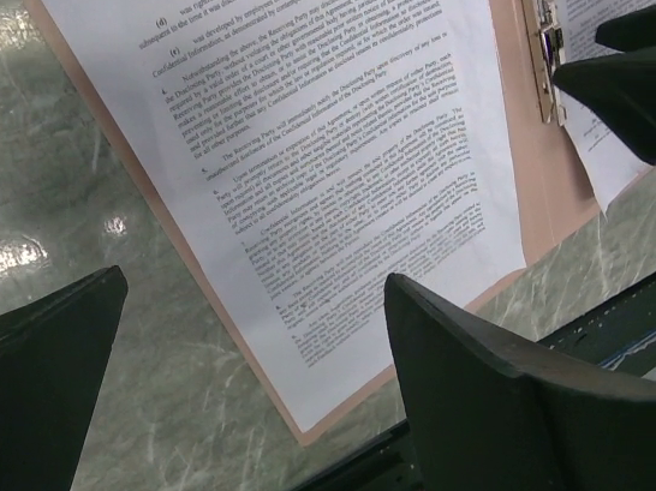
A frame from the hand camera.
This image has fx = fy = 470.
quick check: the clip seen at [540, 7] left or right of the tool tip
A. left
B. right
B
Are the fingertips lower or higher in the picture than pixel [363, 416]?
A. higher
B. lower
A
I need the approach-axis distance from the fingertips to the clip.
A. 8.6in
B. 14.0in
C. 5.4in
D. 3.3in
A
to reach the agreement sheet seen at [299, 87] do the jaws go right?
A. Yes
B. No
A
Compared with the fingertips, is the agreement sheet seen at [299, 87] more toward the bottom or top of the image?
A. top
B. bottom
A
